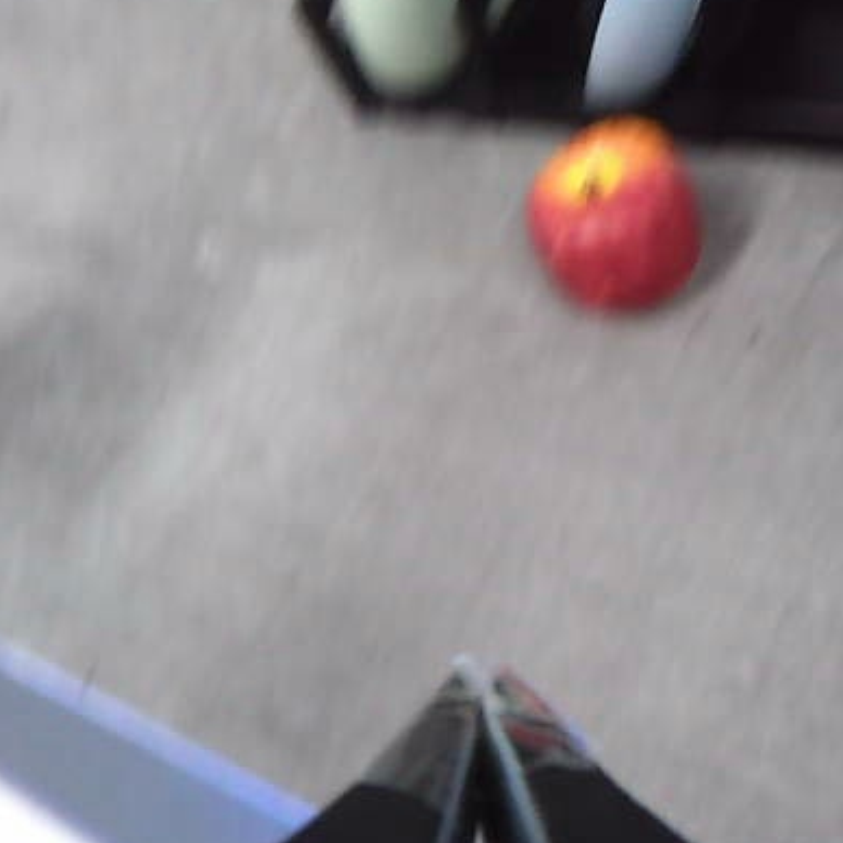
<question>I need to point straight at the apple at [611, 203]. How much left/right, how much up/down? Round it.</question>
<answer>5 cm to the right, then 4 cm up</answer>
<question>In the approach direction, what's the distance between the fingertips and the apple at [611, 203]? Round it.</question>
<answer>Roughly 29 cm</answer>
